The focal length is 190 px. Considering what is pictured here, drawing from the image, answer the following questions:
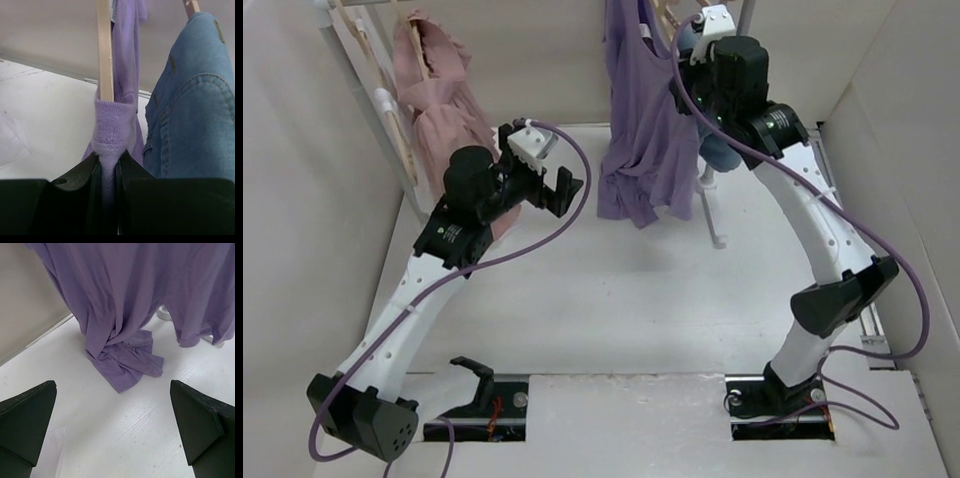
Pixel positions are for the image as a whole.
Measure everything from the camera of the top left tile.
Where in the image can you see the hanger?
(105, 54)

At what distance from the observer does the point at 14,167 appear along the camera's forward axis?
547mm

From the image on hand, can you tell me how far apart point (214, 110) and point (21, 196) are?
0.545ft

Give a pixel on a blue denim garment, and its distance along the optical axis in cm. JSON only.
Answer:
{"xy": [201, 107], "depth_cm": 17.6}

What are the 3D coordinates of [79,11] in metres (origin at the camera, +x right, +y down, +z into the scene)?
(-0.091, -0.255, 0.465)

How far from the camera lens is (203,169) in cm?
15.7

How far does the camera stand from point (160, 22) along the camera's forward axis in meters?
0.42

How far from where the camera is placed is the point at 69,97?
63.8cm

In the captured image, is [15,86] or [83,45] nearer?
[83,45]

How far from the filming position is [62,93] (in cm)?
64.7

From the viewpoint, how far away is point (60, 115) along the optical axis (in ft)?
2.00

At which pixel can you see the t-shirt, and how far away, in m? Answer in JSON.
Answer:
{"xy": [108, 129], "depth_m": 0.105}

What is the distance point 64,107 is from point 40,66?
210 mm

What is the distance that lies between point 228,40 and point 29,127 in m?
0.57

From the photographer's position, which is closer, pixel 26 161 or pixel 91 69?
pixel 26 161

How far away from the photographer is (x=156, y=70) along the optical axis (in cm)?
56.0

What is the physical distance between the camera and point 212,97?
0.558 feet

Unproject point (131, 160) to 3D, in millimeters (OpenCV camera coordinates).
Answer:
(8, 22, 100)

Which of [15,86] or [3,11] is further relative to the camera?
[15,86]

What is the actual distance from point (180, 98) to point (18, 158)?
1.699 ft
